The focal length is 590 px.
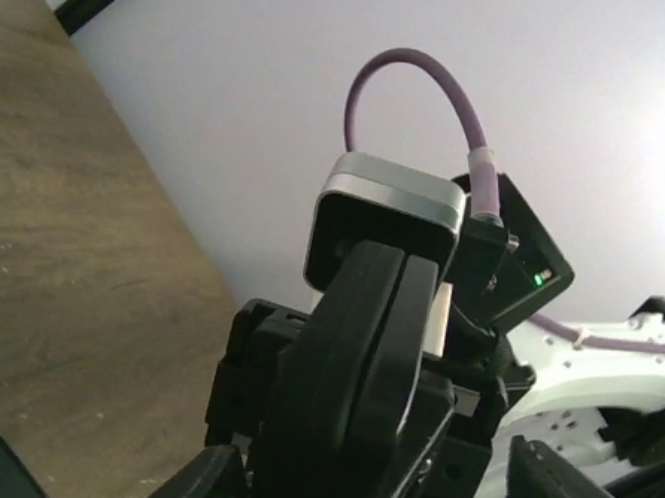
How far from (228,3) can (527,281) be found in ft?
2.483

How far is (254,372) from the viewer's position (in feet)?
0.669

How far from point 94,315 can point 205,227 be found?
347 mm

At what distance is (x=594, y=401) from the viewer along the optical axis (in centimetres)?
38.9

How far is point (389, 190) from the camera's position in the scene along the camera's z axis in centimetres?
16.7

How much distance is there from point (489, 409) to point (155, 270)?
569mm

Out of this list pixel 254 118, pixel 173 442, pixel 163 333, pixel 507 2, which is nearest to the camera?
pixel 173 442

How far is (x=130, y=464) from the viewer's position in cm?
49.4

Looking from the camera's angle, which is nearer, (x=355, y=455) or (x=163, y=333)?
(x=355, y=455)

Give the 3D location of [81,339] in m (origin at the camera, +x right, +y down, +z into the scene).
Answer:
(-0.223, 0.081, 0.531)

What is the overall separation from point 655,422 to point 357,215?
39.8 centimetres

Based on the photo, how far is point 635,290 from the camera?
76.9 cm

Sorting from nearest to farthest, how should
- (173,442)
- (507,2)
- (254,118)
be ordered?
1. (173,442)
2. (507,2)
3. (254,118)

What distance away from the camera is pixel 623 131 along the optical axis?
0.760 meters

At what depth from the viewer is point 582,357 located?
14.52 inches

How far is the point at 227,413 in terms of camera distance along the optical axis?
0.219m

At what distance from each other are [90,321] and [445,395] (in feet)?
1.501

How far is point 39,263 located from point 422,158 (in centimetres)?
50.0

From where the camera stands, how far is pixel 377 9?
0.823 meters

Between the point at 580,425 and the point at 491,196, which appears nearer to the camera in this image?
the point at 491,196

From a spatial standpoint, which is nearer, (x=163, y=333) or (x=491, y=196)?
(x=491, y=196)

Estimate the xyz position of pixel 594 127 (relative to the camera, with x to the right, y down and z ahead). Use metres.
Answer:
(0.354, -0.164, 0.769)

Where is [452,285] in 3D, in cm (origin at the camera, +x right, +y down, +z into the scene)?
(3.8, 1.2, 18.3)
